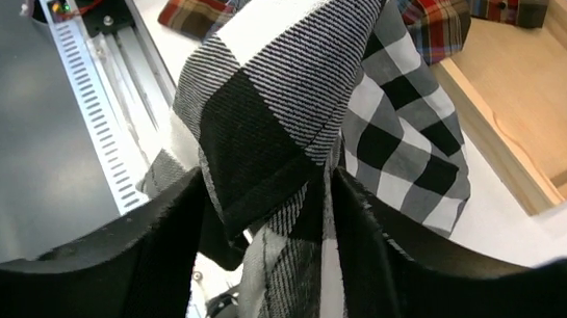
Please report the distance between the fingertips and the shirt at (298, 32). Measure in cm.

Straight-line range from the fingertips to the shirt at (298, 32): 7.0 cm.

